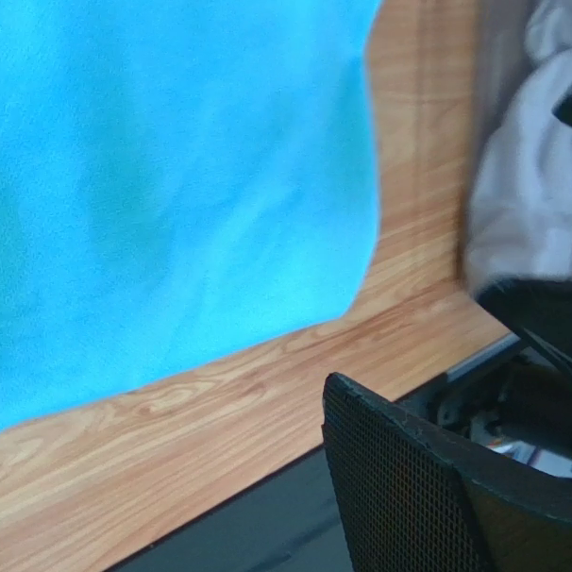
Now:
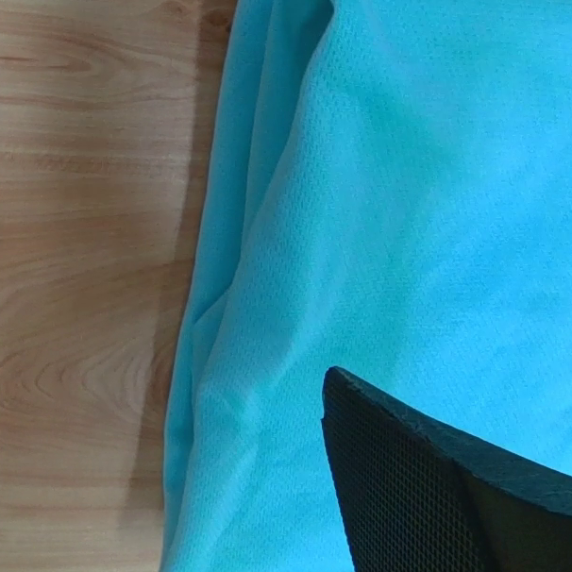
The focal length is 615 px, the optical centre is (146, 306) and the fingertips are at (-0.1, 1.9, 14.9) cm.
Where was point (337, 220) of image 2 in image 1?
out of view
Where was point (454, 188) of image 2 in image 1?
out of view
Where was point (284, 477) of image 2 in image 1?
out of view
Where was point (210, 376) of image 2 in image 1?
out of view
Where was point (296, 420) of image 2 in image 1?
out of view
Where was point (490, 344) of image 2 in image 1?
[72, 178]
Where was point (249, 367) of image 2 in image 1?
out of view
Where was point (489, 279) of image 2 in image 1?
[49, 123]
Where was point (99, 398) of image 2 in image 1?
out of view
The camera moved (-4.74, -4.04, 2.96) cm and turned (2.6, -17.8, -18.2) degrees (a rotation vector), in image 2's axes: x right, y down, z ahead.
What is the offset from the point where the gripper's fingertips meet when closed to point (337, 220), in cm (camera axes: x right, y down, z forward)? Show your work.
Match in image 1: out of view, so can't triangulate
Depth by eye ≈ 15.1 cm
Right of the camera = (x − centre x) × depth ÷ focal length = (337 − 146) × 15.1 ÷ 615 = 4.7 cm
Down from the camera = (y − centre y) × depth ÷ focal length = (220 − 306) × 15.1 ÷ 615 = -2.1 cm
Offset = (right, down, depth) − fingertips = (4.7, -2.1, 15.1) − (-0.1, 1.9, 14.9) = (4.8, -4.0, 0.2) cm
Between the fingers? no
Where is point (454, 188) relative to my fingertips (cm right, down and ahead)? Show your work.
Match in image 1: out of view, so can't triangulate
Depth by eye ≈ 15.8 cm
Right of the camera = (x − centre x) × depth ÷ focal length = (454 − 146) × 15.8 ÷ 615 = 7.9 cm
Down from the camera = (y − centre y) × depth ÷ focal length = (188 − 306) × 15.8 ÷ 615 = -3.0 cm
Offset = (right, down, depth) − fingertips = (7.9, -3.0, 15.8) − (-0.1, 1.9, 14.9) = (8.0, -4.9, 0.9) cm
Between the fingers? no
